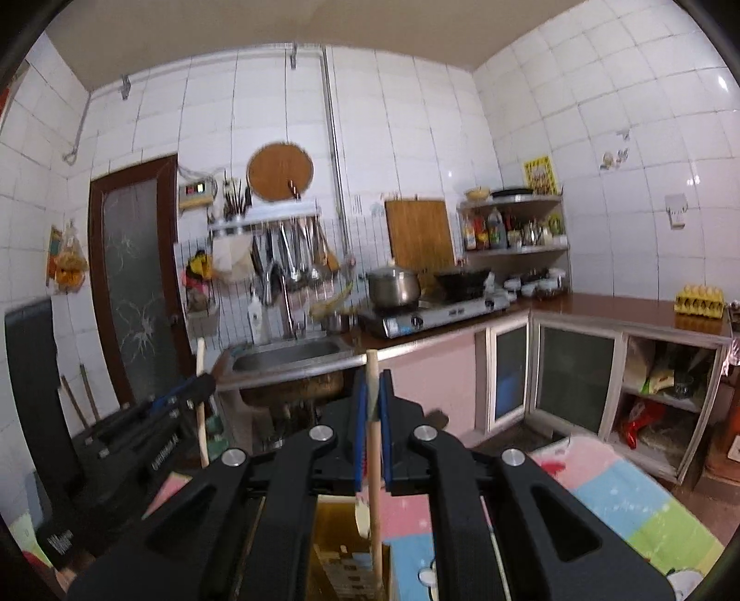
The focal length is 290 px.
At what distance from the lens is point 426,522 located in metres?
0.267

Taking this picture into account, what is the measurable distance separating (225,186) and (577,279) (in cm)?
218.3

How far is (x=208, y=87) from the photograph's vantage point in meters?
1.156

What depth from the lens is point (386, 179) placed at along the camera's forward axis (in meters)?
1.615

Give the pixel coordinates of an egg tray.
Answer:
[699, 301]

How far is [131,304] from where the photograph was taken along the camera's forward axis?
46.09 inches

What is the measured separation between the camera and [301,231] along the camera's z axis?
1416 mm

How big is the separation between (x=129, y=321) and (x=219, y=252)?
29.15 inches

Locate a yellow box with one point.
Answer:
(333, 546)

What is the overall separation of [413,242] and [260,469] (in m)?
1.683

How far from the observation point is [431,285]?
153.0cm

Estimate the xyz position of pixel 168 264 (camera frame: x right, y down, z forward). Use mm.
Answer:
(-1074, -209, 1225)

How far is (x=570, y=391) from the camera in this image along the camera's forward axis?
3.703 feet

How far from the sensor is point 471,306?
1273mm

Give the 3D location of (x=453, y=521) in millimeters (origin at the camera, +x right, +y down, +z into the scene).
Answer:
(17, 45, 44)

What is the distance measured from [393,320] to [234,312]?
0.834 meters

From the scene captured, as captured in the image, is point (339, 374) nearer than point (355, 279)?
Yes

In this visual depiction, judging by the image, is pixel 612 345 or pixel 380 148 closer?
pixel 612 345

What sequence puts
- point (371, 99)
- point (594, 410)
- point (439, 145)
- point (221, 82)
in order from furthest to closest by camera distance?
point (439, 145), point (371, 99), point (221, 82), point (594, 410)
